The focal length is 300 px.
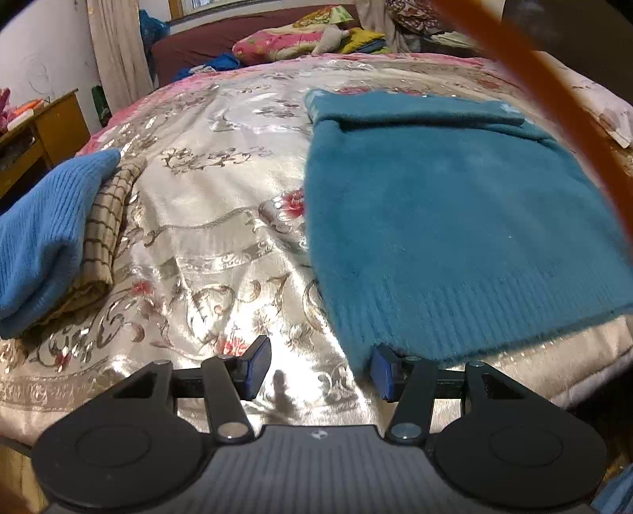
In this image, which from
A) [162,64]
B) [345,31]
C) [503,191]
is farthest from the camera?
[162,64]

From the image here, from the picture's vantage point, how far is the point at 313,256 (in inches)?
8.48

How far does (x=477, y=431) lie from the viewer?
55 millimetres

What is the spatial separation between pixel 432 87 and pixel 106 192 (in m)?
0.733

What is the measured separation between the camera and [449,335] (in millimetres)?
171

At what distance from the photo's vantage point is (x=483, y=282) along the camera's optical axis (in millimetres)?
195

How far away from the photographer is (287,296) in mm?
208

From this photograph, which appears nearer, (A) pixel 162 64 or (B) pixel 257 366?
(B) pixel 257 366

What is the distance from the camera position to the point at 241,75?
0.836 m

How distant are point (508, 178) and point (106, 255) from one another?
434mm

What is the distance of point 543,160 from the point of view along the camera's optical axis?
30.7cm

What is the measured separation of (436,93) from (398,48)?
1.652m

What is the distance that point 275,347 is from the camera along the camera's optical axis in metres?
0.187

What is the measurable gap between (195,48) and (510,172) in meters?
2.316

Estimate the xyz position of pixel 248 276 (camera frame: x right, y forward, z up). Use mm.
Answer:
(-54, 223, -1)

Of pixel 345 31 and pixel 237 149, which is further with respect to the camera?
pixel 345 31

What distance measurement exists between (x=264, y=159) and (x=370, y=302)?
0.227 m

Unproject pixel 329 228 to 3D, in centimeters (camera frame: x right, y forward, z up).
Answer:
(0.8, 23.0, 3.6)

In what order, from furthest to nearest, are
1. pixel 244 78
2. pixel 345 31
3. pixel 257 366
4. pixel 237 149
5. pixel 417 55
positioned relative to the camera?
pixel 345 31 > pixel 417 55 > pixel 244 78 > pixel 237 149 > pixel 257 366

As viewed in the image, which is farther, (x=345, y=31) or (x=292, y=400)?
(x=345, y=31)

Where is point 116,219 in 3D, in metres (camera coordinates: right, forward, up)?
(-0.229, 0.275, 0.064)

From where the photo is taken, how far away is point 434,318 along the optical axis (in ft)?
0.586

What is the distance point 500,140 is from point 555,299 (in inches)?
10.99
